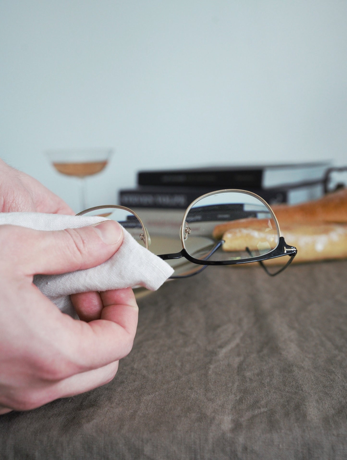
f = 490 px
ok so the eyeglass lens located at x=230, y=227 and the stack of book located at x=197, y=182, which one is further away from the camera in this shot the stack of book
What's the 3D distance the black book located at x=194, y=193 to the black frame located at x=205, y=262? Round it. 24 cm
How far away does the black frame located at x=205, y=262 sit from the point where this was shot? Round it. 26 cm
What's the camera depth reading for the eyeglasses located at x=207, y=233? Round it. 30 cm
